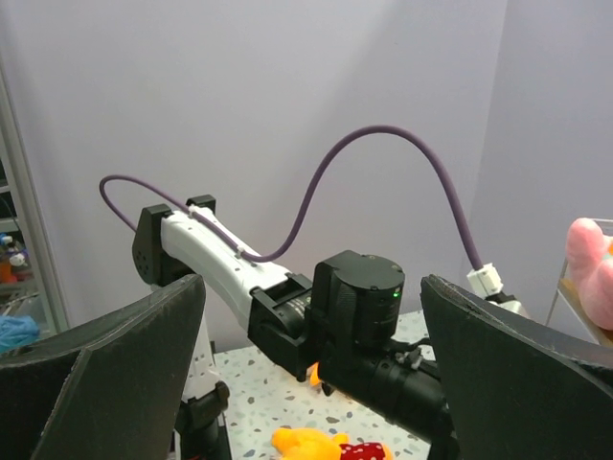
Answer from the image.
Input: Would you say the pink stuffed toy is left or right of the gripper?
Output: right
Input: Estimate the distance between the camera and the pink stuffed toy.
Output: 0.310 m
